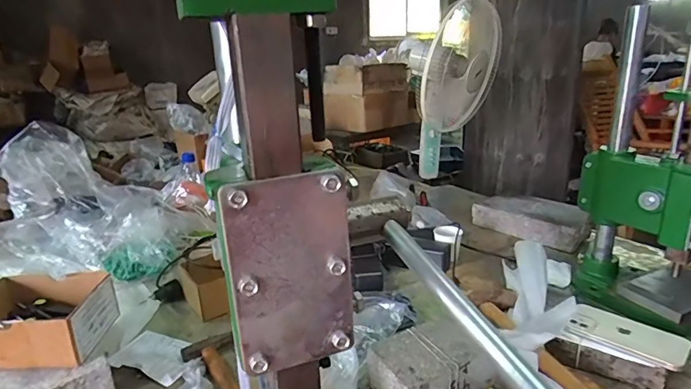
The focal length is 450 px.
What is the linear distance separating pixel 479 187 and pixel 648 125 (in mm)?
1044

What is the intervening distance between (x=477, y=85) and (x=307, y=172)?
1291 mm

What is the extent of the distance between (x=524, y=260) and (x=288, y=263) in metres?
0.599

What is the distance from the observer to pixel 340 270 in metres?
0.290

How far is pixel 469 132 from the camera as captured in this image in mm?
2128

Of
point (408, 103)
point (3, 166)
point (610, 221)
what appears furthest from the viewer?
point (408, 103)

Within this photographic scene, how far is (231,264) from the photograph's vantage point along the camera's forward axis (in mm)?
270

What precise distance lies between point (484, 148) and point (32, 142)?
67.55 inches

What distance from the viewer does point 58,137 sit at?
47.14 inches

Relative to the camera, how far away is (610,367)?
0.614 m

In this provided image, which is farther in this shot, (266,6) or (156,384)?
(156,384)

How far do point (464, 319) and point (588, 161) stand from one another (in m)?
0.638

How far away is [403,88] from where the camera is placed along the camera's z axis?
6.659ft

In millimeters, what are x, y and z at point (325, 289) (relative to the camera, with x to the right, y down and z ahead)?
(-13, 62, 295)

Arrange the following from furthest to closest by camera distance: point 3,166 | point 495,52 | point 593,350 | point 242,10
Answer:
point 495,52, point 3,166, point 593,350, point 242,10

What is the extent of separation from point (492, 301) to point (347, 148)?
130.2 centimetres

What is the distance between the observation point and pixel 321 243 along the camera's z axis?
286 millimetres

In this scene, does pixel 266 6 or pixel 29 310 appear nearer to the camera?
pixel 266 6

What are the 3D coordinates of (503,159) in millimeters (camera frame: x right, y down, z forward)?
(709, -159, 2033)

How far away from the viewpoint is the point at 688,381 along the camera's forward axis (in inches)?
23.53

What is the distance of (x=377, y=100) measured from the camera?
6.130 feet

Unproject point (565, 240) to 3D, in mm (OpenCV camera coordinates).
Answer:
(470, 99, 970)
